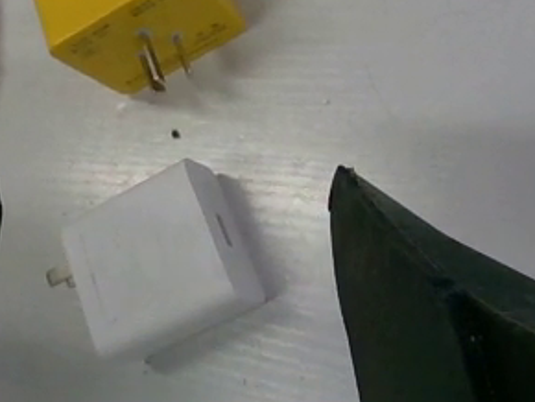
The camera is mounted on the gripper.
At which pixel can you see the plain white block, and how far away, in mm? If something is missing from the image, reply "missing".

163,255, 246 mm

